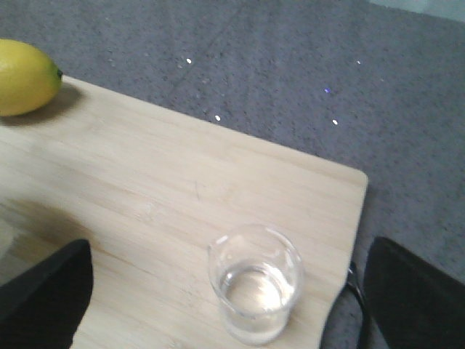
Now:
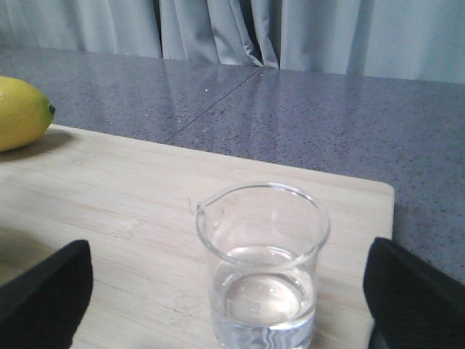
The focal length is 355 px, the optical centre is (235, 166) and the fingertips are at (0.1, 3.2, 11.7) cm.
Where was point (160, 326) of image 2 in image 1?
[181, 306]
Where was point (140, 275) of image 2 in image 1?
[162, 260]
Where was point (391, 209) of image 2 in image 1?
[362, 201]
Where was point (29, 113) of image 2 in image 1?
[40, 83]
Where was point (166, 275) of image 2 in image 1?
[182, 262]
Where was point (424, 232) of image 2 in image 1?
[386, 217]
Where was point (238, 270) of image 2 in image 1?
[236, 267]
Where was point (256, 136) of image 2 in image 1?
[254, 92]
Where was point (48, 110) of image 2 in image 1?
[56, 76]
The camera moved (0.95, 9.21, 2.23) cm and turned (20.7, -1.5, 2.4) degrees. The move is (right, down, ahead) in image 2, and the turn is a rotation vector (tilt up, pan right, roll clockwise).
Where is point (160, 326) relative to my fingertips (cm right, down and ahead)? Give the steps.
In image 1: (181, 306)
Lens distortion: small
Without the rotation = (181, 306) rotated by (-20.7, 1.5, -2.4) degrees = (189, 490)
Parallax in y = 490 - 326 = 164 px
Pixels from centre = 490 - 166 = 324 px
Depth = (focal length × move down - pixels from centre × move ahead) / parallax = (355 × 9.21 - 324 × 2.23) / 164 = (3269.55 - 722.52) / 164 = 2547.03 / 164 = 15.5 cm
Right of the camera = (x - centre x) × depth / focal length = (160 - 235) × 15.5 / 355 = -3.3 cm
Down from the camera = (y - centre y) × depth / focal length = (326 - 166) × 15.5 / 355 = 7.0 cm
Offset = (right, down, depth) - fingertips = (-3.3, 7.0, 15.5) - (0.1, 3.2, 11.7) = (-3.4, 3.8, 3.8) cm
Between the fingers? no
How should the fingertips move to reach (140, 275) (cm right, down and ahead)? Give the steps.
In image 1: (162, 260)
Lens distortion: small
Without the rotation = (162, 260) rotated by (-20.7, 1.5, -2.4) degrees = (167, 422)
Parallax in y = 422 - 275 = 147 px
Pixels from centre = 422 - 166 = 256 px
Depth = (focal length × move down - pixels from centre × move ahead) / parallax = (355 × 9.21 - 256 × 2.23) / 147 = (3269.55 - 570.88) / 147 = 2698.67 / 147 = 18.4 cm
Right of the camera = (x - centre x) × depth / focal length = (140 - 235) × 18.4 / 355 = -4.9 cm
Down from the camera = (y - centre y) × depth / focal length = (275 - 166) × 18.4 / 355 = 5.6 cm
Offset = (right, down, depth) - fingertips = (-4.9, 5.6, 18.4) - (0.1, 3.2, 11.7) = (-5.0, 2.4, 6.7) cm
Between the fingers? no
